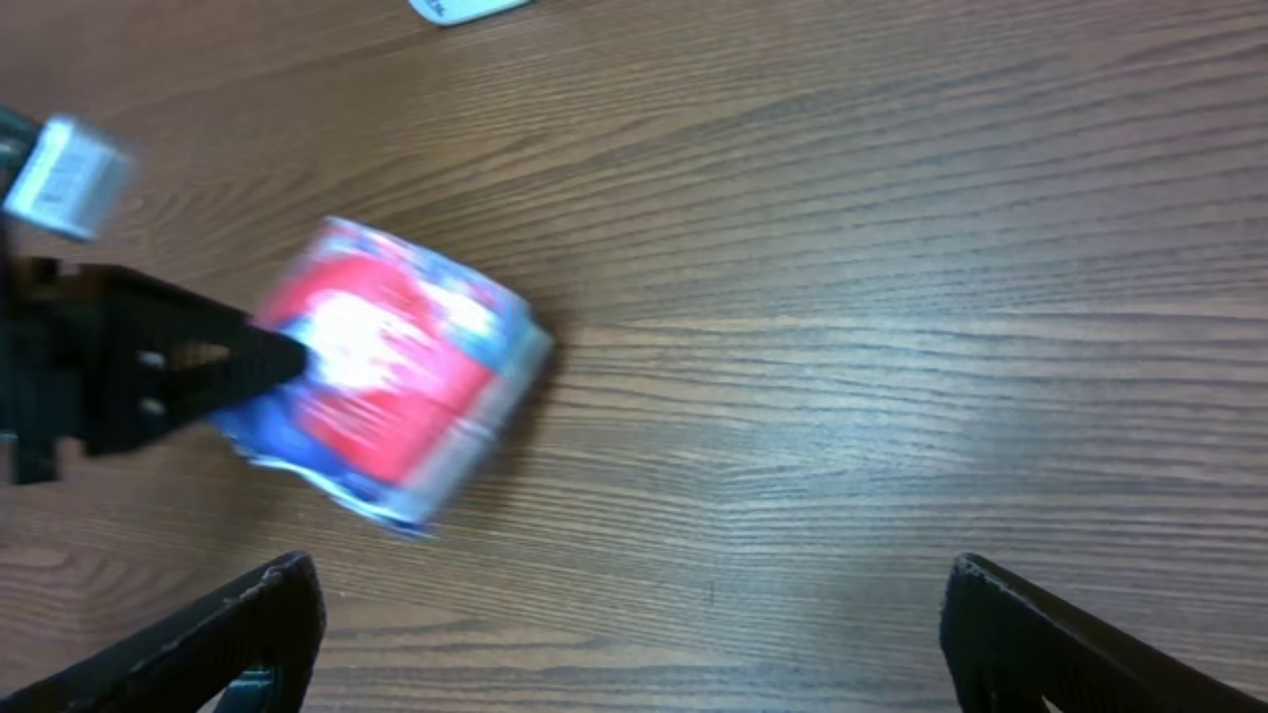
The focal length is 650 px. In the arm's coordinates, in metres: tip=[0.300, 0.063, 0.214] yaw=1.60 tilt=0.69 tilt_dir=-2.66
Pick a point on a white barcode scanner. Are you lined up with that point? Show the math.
White barcode scanner: pixel (68, 165)
Where the gripper would land if lowered straight down: (790, 508)
Offset right in the image ≈ -0.232 m
Offset up in the image ≈ 0.126 m
Image right, in the arm's axes = (cos(yaw), sin(yaw)) = (cos(1.60), sin(1.60)) = (-0.029, 1.000)
Image up, in the arm's axes = (-sin(yaw), cos(yaw)) = (-1.000, -0.029)
Move = offset right × image right + offset up × image up = -0.232 × (-0.029, 1.000) + 0.126 × (-1.000, -0.029) = (-0.119, -0.236) m
Target = tip + move = (0.300, 0.063) + (-0.119, -0.236) = (0.181, -0.173) m
Distance to move = √((-0.119)² + (-0.236)²) = 0.264 m
Lined up (within 0.02 m)? 0.264 ≥ 0.02, so no
